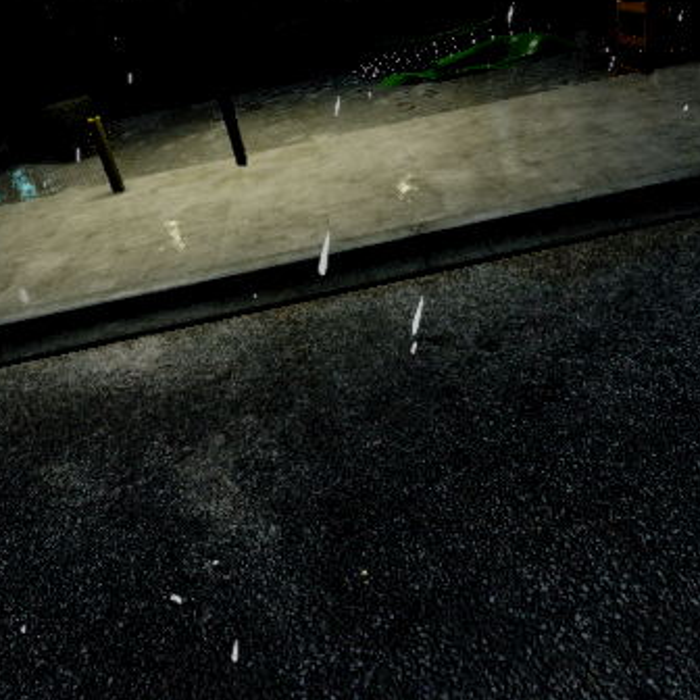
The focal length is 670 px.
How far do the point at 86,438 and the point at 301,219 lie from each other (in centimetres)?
375

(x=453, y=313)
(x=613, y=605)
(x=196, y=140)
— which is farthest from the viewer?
(x=196, y=140)

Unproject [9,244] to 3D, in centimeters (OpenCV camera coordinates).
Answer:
(-475, -151, 945)

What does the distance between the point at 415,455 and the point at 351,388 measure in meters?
0.98

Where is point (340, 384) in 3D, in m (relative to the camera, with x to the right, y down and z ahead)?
(-0.06, 0.25, 5.25)

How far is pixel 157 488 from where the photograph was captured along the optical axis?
464 centimetres

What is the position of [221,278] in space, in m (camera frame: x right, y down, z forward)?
(-1.30, -0.76, 6.86)

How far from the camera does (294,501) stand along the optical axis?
4.25 meters

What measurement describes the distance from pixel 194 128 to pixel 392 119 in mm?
5514

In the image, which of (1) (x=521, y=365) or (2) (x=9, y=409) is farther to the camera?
(2) (x=9, y=409)

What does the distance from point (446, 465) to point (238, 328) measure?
2921 millimetres

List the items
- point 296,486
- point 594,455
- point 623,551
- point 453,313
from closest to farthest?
1. point 623,551
2. point 594,455
3. point 296,486
4. point 453,313

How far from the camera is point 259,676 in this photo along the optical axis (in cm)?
330

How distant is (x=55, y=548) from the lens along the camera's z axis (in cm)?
434

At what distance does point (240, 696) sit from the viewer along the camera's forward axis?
323 cm

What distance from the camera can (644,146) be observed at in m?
7.80

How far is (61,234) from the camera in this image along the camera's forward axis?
30.8 feet

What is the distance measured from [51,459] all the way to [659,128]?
7.92m

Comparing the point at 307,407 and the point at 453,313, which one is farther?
the point at 453,313

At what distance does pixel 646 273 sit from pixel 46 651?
5.19m

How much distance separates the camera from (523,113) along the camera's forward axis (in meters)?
10.3

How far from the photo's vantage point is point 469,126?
33.6 feet
